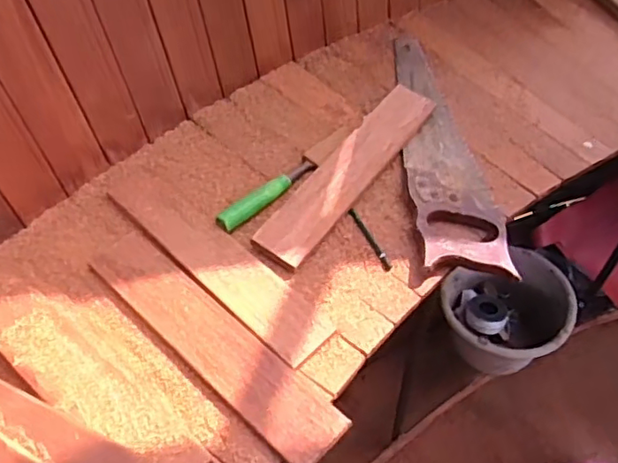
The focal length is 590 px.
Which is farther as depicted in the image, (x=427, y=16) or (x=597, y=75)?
(x=427, y=16)

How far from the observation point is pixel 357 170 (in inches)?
29.13

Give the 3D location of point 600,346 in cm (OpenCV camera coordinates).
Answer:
(73.2, 28.9, 147.9)

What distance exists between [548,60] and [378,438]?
2.895 feet

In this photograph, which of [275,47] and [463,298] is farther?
[463,298]

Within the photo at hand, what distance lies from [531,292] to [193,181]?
94.5 cm

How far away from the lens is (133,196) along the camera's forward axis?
2.396 ft

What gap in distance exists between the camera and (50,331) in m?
0.596

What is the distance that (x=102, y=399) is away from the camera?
551 millimetres

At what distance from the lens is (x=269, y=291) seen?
2.096 ft

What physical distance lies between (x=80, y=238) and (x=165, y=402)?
247 mm

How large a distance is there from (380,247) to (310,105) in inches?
10.37

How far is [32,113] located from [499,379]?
3.935 feet

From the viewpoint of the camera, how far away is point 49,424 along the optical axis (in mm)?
530

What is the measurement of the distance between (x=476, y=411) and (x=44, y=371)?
1.075 metres

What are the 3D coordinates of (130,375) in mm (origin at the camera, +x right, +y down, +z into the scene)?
(-171, 139, 573)

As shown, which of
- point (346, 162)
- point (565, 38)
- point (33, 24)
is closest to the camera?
point (33, 24)

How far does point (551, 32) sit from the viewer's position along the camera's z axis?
95.8cm

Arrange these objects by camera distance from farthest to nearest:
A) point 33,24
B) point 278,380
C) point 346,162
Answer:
point 346,162 > point 33,24 > point 278,380

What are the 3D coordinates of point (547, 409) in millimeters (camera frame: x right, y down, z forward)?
(562, 418, 1392)

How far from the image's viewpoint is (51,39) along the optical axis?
65.7 centimetres

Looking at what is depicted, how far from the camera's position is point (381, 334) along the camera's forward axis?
24.35 inches

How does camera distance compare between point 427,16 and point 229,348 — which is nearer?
point 229,348
